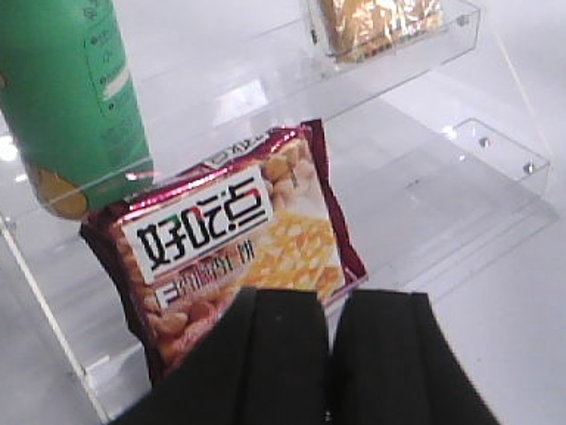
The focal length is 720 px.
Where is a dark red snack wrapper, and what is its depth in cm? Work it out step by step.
Pixel: (252, 217)
Edge pixels: (121, 297), (335, 199)
Size in the image = √((335 − 121)² + (297 − 199)²) = 235 px
True size ≈ 13.3 cm
Depth = focal length × true size ÷ size in the image = 720 × 13.3 ÷ 235 = 40.7 cm
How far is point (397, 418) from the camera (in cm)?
8.4
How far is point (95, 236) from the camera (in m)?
0.357
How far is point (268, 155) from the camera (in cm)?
39.1
